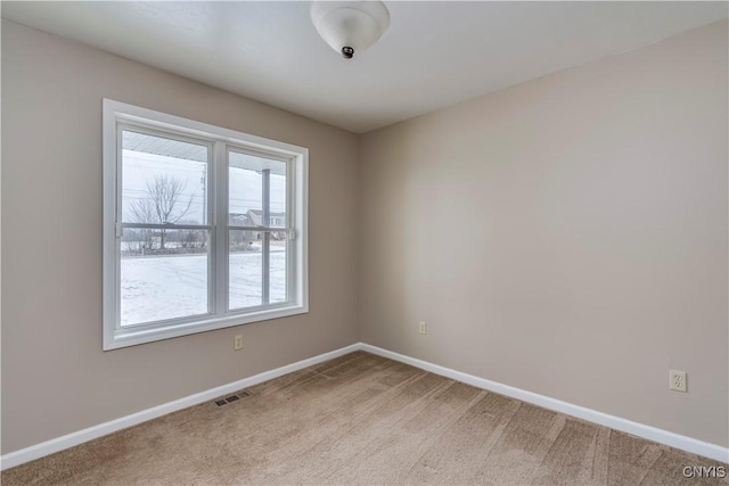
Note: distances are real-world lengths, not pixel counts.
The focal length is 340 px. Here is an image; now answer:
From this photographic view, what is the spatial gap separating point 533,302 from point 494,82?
5.57 ft

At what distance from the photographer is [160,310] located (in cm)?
254

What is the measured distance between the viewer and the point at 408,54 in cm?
222

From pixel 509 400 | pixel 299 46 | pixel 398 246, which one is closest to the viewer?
pixel 299 46

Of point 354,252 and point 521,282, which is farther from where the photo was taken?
point 354,252

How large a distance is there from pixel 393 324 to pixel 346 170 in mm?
1740

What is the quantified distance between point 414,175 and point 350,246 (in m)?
1.05

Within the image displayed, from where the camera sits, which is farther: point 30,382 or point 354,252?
point 354,252

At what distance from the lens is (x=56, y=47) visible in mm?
2027

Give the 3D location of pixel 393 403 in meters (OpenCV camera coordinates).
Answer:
(0.22, 1.22, 2.61)

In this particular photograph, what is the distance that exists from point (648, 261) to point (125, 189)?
346 centimetres

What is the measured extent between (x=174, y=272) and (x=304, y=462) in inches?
64.9

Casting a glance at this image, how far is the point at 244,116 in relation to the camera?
289 cm

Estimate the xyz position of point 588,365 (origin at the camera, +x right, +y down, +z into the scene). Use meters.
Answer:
(1.54, 0.85, 2.36)

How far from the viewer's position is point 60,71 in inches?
80.4

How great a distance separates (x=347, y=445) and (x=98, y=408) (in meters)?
1.60

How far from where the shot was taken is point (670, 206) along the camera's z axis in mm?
2045

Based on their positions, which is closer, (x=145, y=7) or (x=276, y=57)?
(x=145, y=7)

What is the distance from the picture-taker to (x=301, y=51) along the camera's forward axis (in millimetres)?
2199

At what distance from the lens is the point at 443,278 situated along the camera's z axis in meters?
3.15

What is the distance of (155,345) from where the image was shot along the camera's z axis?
7.95 feet

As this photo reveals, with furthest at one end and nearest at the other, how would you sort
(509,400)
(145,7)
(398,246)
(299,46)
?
(398,246) → (509,400) → (299,46) → (145,7)

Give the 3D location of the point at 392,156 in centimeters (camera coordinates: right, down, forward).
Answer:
(29, -90, 356)
